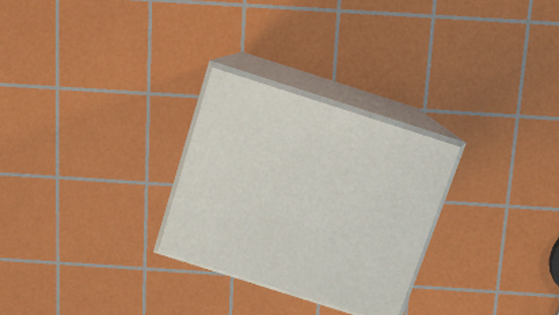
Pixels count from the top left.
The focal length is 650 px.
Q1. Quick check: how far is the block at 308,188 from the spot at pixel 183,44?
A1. It's about 8.9 centimeters.

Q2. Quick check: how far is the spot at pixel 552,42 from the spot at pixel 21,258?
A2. It's about 19.6 centimeters.

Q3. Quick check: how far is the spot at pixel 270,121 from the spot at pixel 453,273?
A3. It's about 11.2 centimeters.

